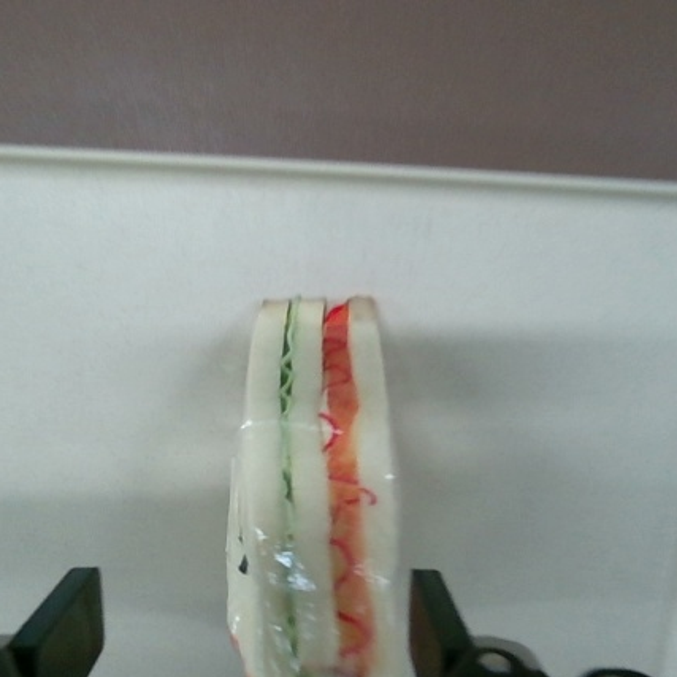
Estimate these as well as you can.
> how far r the fingers from the sandwich at (x=319, y=525)
Measure in cm. Round it.
4
> Checking: how far is the cream tray at (x=0, y=317) from my camera right now? Measure in cm. Round it.
25
> how far left-right is the cream tray at (x=0, y=317) relative to the hand
Measure in cm. Round it. Count right as positive.
-11
> Per the end effector's camera, does it need to go up or down to point at the cream tray at (x=0, y=317)?
up
